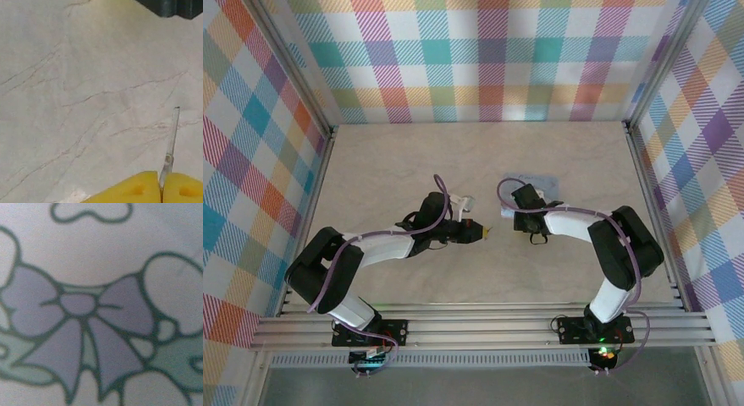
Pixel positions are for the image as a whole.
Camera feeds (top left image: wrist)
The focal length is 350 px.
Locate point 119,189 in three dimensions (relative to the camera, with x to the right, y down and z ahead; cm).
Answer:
(0.4, 2.0, 8.3)

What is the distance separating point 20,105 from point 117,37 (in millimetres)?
72

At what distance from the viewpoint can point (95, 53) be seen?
0.647ft

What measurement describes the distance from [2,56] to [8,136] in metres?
0.036

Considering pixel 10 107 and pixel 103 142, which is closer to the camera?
pixel 10 107

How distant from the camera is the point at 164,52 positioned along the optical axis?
233 millimetres

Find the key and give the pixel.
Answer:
(171, 138)

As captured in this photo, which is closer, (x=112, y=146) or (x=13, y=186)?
(x=13, y=186)

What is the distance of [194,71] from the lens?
0.251 meters

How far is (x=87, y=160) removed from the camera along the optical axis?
18.7 cm

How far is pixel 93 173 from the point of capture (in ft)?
0.617

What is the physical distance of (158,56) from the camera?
229 mm

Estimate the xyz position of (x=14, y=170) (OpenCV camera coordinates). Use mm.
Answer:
(-37, 29, 163)

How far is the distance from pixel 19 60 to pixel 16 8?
2.5cm

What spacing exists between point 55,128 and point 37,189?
0.028m

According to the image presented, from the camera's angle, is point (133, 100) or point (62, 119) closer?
point (62, 119)

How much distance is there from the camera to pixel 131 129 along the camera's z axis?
207mm

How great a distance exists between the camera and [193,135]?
0.795 ft
